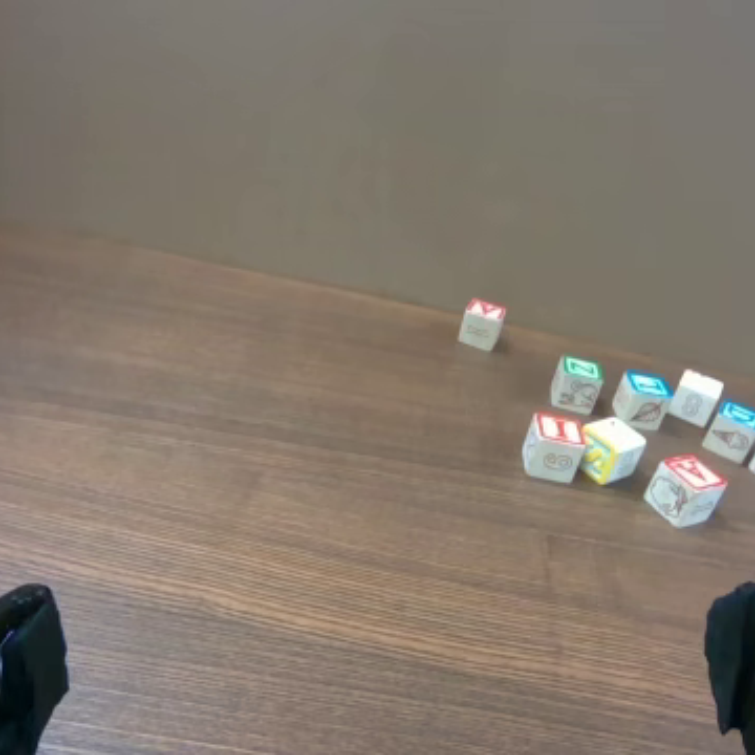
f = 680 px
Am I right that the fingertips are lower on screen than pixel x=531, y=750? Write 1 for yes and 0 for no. 0
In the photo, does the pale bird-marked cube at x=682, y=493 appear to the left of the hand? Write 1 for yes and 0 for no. 0
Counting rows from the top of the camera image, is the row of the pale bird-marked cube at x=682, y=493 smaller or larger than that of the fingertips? smaller
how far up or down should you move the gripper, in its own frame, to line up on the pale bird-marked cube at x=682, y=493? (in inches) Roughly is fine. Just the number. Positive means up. -7
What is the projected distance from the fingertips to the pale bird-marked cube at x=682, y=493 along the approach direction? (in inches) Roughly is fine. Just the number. 11
